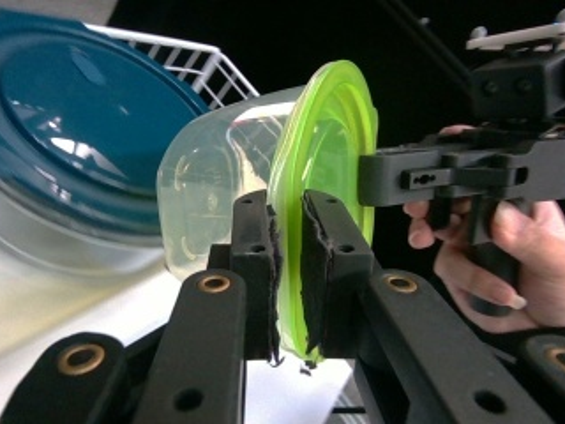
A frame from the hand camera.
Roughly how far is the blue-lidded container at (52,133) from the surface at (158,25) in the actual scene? Around 144.0 cm.
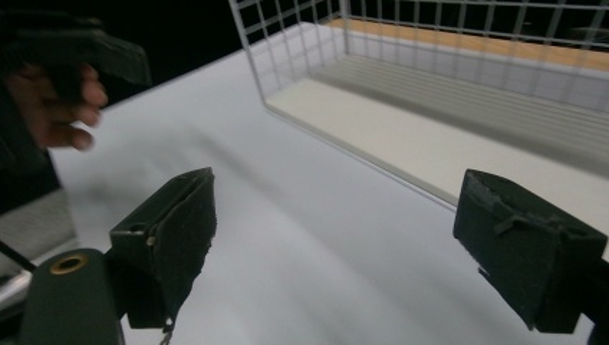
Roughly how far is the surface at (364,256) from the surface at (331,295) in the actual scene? Around 3.6 cm.
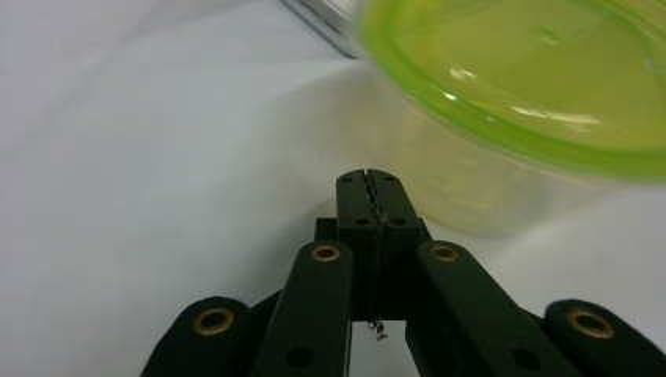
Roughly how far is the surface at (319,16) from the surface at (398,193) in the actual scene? Around 13.7 cm.
